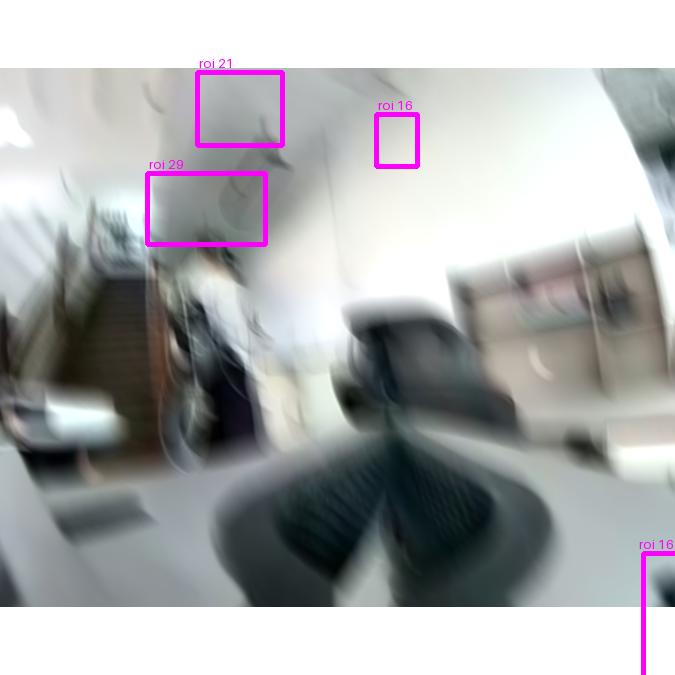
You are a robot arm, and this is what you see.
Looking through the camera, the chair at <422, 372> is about fifty-five centimetres away.
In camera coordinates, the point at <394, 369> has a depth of fifty-eight centimetres.
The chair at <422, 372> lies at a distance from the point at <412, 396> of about six centimetres.
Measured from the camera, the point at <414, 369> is fifty-six centimetres away.
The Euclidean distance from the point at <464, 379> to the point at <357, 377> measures twenty-two centimetres.
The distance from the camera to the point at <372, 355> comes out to fifty-five centimetres.
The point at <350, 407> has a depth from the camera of seventy-six centimetres.
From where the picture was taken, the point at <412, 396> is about fifty-two centimetres away.
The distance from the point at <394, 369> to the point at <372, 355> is six centimetres.
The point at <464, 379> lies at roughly forty-five centimetres from the camera.
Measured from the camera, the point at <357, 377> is fifty-eight centimetres away.
